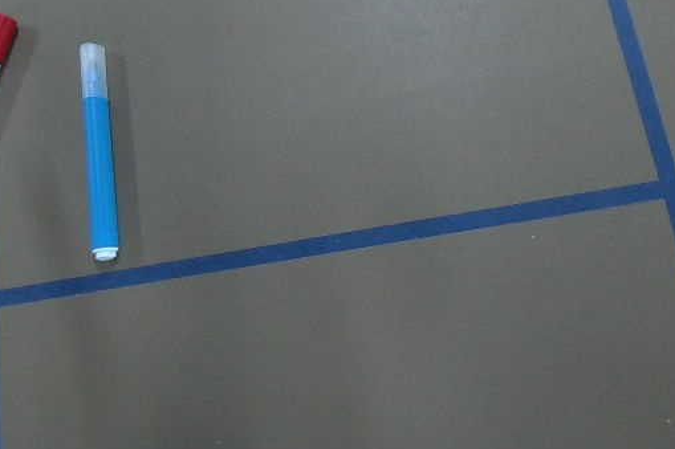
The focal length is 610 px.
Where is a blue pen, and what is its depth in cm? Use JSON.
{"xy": [94, 82], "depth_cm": 37.5}
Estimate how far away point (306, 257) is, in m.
0.346
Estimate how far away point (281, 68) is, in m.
0.371
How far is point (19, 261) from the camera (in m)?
0.370
